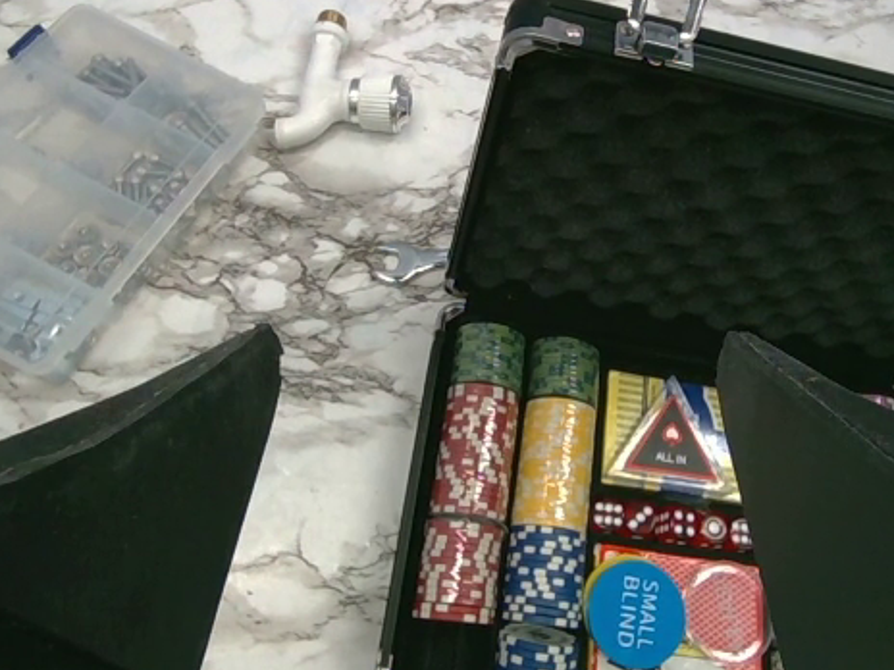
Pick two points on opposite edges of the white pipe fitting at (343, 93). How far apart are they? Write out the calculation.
Physical size: about 7.2 cm
Endpoints: (305, 78), (407, 120)
Size in pixels = sqrt((407 - 305)^2 + (120 - 78)^2) = 110 px
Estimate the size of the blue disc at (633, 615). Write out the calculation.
Physical size: about 4.9 cm
Endpoints: (588, 615), (684, 615)
Size in pixels = 684 - 588 = 96 px
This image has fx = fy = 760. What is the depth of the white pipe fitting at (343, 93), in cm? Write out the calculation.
Distance = focal length * physical size / size in pixels = 760 * 7.2 / 110 = 49.7 cm
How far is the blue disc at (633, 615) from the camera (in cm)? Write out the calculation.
Distance = focal length * physical size / size in pixels = 760 * 4.9 / 96 = 38.8 cm
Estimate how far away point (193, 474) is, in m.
0.11
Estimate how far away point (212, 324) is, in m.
0.43
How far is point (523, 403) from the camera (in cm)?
42.4
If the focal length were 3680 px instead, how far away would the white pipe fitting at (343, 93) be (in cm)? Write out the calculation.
Distance = focal length * physical size / size in pixels = 3680 * 7.2 / 110 = 240.9 cm
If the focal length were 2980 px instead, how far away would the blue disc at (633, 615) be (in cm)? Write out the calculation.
Distance = focal length * physical size / size in pixels = 2980 * 4.9 / 96 = 152.1 cm
